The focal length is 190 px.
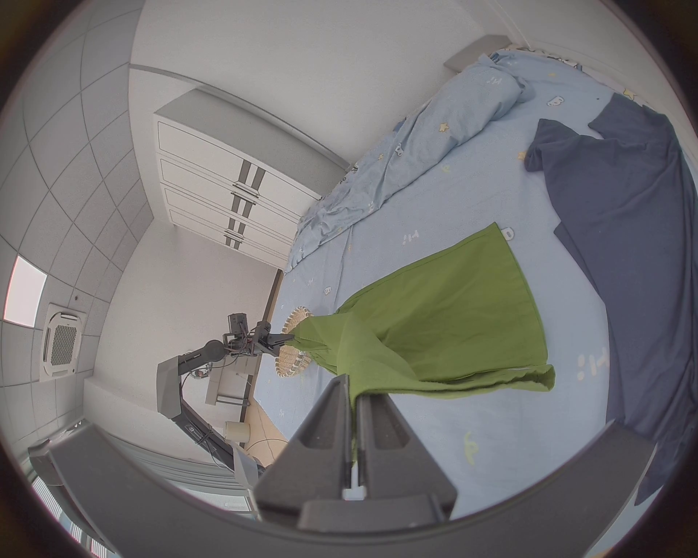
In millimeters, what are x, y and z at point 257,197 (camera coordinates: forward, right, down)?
(1445, -777, -704)

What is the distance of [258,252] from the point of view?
231.3 cm

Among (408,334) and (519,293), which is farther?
(408,334)

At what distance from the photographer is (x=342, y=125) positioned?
1261 millimetres

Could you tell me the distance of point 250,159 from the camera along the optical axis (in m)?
1.102

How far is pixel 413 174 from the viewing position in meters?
0.540

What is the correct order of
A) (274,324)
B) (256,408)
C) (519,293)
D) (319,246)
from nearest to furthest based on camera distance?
(519,293) → (319,246) → (274,324) → (256,408)

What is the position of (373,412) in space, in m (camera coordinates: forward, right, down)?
(0.064, 0.010, 0.051)

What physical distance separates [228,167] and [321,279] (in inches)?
48.12

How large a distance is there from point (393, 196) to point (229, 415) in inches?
159.28

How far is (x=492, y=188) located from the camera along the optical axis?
314 millimetres

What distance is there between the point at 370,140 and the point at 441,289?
1566 millimetres

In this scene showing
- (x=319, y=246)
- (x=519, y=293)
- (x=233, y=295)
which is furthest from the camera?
(x=233, y=295)

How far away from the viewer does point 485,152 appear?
0.348m

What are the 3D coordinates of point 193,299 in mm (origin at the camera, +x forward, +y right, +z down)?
(2641, -2635, 339)

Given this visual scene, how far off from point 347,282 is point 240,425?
10.986 feet

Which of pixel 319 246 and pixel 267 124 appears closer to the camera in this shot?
pixel 319 246

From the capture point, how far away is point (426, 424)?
26.2 cm

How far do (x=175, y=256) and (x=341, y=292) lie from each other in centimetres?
355.4

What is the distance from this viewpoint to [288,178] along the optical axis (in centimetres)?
124.8

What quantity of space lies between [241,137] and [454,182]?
1.480 m

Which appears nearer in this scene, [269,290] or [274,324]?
[274,324]

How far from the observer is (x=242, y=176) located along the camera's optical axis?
1.242 m
